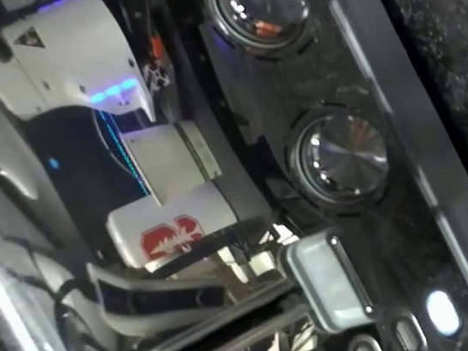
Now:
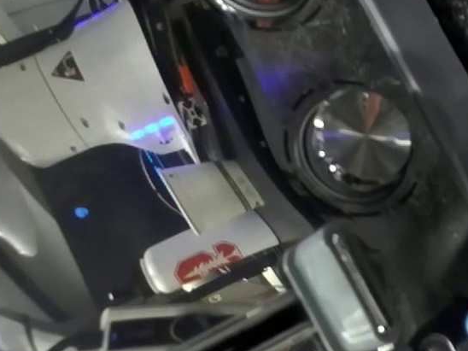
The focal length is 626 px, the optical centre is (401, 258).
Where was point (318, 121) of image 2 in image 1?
[314, 140]
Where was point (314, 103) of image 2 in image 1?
[309, 122]
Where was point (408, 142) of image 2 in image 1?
[385, 158]
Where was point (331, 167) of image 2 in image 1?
[322, 176]
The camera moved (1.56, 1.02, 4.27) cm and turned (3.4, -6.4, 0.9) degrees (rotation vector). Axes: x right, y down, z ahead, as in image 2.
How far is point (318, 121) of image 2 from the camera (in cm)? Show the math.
In image 1: (314, 140)
Lens distortion: small
Corrected for the turn = (314, 140) rotated by (-3.4, 6.4, -0.9) degrees = (383, 180)
Disparity in x = 383 - 318 = 65 px
Pixels from centre = 383 - 401 = -18 px
Depth = (focal length × move right - pixels from centre × move ahead) / disparity = (626 × 1.56 - (-18) × 4.27) / 65 = (976.56 - (-76.86)) / 65 = 1053.42 / 65 = 16.2 cm
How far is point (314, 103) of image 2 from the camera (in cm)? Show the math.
In image 1: (309, 122)
Lens distortion: small
Corrected for the turn = (309, 122) rotated by (-3.4, 6.4, -0.9) degrees = (378, 163)
Disparity in x = 378 - 314 = 64 px
Pixels from centre = 378 - 401 = -23 px
Depth = (focal length × move right - pixels from centre × move ahead) / disparity = (626 × 1.56 - (-23) × 4.27) / 64 = (976.56 - (-98.21)) / 64 = 1074.77 / 64 = 16.8 cm
